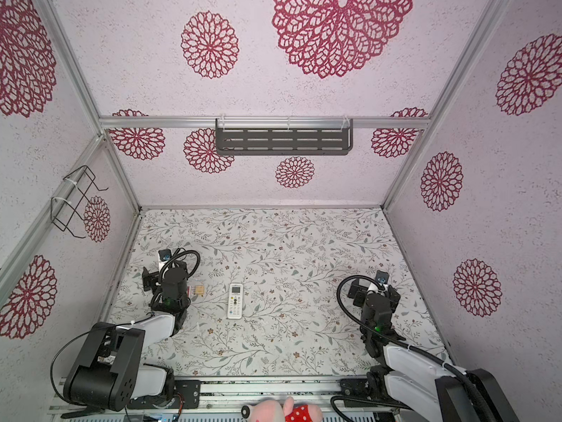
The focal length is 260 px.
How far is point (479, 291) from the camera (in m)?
0.782
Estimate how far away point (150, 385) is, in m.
0.596
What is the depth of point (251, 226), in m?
1.169
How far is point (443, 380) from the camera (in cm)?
44.8
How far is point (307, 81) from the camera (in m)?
0.860
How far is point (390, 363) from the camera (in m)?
0.615
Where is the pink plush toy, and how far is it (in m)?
(267, 410), 0.668 m
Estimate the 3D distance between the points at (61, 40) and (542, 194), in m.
1.300
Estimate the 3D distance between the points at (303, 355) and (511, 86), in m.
0.925
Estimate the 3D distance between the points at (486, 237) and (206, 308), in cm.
88.6
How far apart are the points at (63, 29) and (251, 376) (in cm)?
114.4
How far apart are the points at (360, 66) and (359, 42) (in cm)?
6.6
